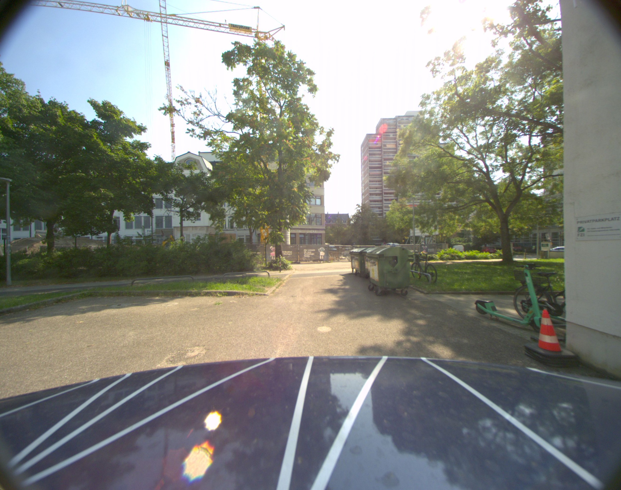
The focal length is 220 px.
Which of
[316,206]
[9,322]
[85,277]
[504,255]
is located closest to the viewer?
[9,322]

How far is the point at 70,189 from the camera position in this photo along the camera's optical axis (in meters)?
11.8

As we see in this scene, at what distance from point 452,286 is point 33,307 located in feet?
39.7

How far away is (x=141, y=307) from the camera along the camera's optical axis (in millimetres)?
6062

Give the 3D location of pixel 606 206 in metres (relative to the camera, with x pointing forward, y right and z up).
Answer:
(2.32, 3.14, 0.44)

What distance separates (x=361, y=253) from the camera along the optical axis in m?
10.6

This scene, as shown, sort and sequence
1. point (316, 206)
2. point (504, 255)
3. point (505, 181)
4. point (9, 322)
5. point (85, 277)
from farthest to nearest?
point (316, 206) > point (505, 181) > point (504, 255) > point (85, 277) > point (9, 322)

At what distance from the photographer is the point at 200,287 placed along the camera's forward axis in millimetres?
7554

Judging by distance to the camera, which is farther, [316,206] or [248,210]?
[316,206]

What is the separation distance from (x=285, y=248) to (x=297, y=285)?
45.2 ft

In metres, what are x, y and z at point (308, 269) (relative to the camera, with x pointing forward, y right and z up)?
(17.06, -0.27, -1.70)

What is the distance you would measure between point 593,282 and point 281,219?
11.5m

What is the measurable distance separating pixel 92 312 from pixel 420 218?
830 inches

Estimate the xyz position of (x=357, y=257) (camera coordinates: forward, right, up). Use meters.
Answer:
(10.99, 2.31, -0.51)

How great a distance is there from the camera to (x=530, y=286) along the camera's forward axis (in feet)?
12.2

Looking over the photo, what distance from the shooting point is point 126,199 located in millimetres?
12283

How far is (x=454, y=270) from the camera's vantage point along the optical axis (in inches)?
441

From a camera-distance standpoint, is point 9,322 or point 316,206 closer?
point 9,322

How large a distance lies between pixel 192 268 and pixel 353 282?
9.18m

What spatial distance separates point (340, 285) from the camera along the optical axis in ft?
29.1

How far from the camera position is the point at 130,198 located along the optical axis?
40.2 feet

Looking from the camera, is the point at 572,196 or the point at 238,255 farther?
the point at 238,255

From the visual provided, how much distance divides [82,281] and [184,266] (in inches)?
180
